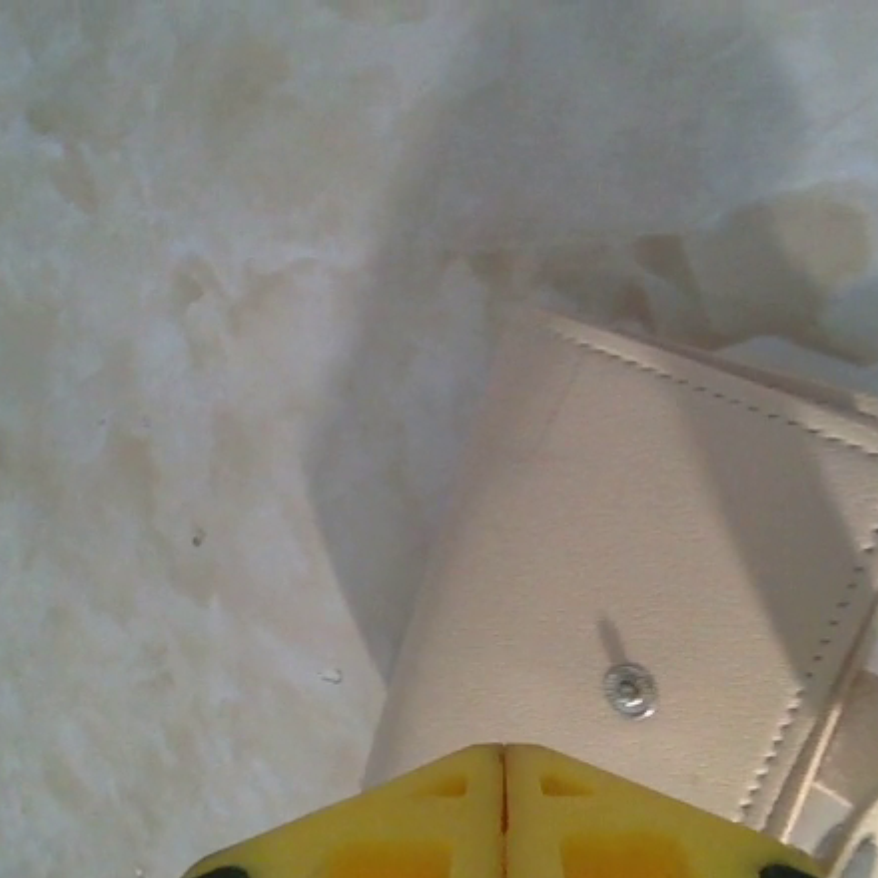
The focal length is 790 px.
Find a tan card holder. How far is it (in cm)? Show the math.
Position in the image: (675, 533)
Edge pixels: (437, 542), (864, 653)
Apparent size = √((864 - 437)² + (653 - 542)²) = 441 px
Real size ≈ 7.5 cm
Distance = focal length × real size / apparent size = 790 × 7.5 / 441 = 13.4 cm
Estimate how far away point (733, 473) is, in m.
0.12
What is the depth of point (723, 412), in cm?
11.9
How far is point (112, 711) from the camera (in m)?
0.24
